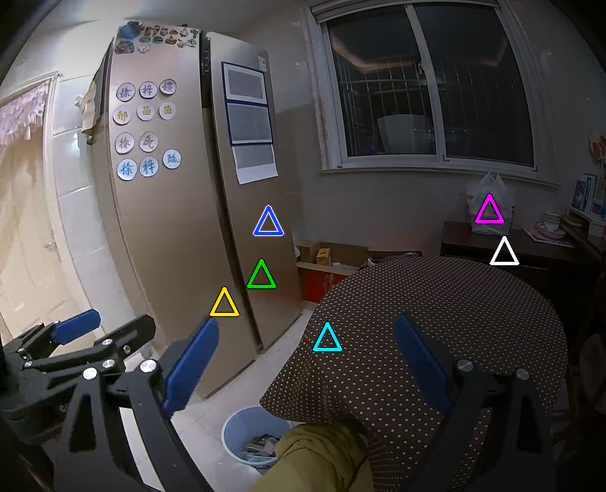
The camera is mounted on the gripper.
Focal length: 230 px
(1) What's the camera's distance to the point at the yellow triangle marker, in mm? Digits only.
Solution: 1030
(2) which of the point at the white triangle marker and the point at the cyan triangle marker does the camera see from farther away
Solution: point at the white triangle marker
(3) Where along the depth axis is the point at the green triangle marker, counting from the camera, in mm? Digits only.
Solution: 1216
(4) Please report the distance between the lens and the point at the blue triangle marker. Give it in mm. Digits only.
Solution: 1216
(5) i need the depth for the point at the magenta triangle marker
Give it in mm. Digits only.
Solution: 872
